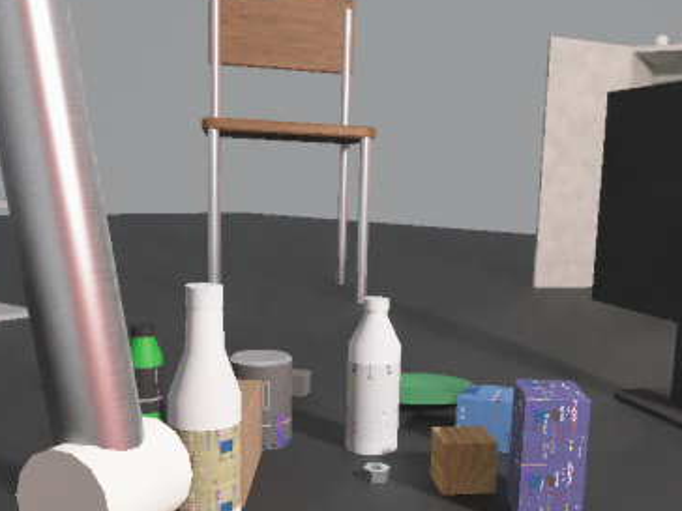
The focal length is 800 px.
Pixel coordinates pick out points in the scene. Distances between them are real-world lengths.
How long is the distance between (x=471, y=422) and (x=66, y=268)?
25.37 inches

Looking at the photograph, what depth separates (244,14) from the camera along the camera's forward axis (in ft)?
7.872

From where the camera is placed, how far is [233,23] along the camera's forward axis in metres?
2.398

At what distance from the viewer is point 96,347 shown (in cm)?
42.4

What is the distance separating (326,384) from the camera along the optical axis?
126.5 cm

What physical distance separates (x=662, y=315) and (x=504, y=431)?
431 mm

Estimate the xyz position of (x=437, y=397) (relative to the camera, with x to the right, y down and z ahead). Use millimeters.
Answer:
(145, 215, 1181)

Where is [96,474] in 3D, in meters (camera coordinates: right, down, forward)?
(-0.121, 0.109, 0.403)

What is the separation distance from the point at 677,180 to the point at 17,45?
1.026 metres

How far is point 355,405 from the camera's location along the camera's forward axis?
0.940 meters

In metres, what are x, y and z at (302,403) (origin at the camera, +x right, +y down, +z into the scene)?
(-0.055, 0.215, 1.156)

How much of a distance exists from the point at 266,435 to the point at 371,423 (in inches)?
4.88

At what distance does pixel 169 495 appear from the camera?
444 millimetres

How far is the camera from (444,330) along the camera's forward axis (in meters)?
1.761

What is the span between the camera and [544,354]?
1524mm

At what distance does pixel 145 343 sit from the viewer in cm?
104.2
